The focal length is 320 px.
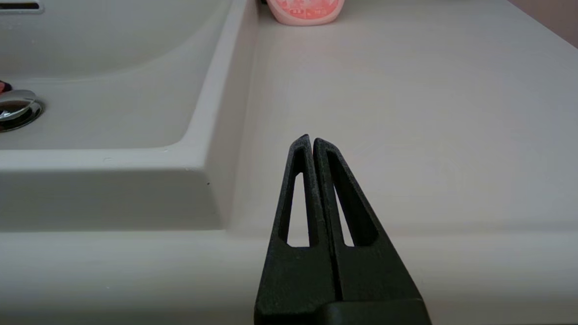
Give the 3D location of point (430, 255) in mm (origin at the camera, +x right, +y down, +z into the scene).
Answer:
(82, 54, 183)

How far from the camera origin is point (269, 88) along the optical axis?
31.0 cm

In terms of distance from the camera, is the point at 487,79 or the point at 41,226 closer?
the point at 41,226

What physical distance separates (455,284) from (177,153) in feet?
0.551

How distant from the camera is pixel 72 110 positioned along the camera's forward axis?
38.4cm

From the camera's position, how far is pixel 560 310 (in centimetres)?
16.8

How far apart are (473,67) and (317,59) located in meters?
0.163

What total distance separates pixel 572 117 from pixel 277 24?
322 mm

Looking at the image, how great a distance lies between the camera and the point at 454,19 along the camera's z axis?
40.2 centimetres

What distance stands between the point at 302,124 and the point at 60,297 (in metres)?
0.199

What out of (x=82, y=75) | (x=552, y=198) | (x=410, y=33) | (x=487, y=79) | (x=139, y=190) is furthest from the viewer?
(x=82, y=75)

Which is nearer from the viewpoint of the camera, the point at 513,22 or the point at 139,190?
the point at 139,190

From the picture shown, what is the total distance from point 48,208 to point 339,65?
277 millimetres

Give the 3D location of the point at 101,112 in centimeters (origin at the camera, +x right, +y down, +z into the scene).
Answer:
(-22.1, -5.9, 37.3)

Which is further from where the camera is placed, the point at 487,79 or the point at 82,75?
the point at 82,75

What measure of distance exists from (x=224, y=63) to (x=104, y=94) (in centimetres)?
24.4

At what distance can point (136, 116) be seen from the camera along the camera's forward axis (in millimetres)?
352

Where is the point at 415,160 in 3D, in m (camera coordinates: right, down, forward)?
(0.097, -0.001, 0.243)

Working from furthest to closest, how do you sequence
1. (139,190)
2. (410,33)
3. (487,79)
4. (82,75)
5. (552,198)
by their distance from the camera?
1. (82,75)
2. (410,33)
3. (487,79)
4. (552,198)
5. (139,190)

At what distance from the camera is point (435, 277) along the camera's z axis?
0.576ft

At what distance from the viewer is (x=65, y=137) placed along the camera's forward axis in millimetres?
347

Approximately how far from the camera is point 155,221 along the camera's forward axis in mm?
192

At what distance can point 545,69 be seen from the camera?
321 mm
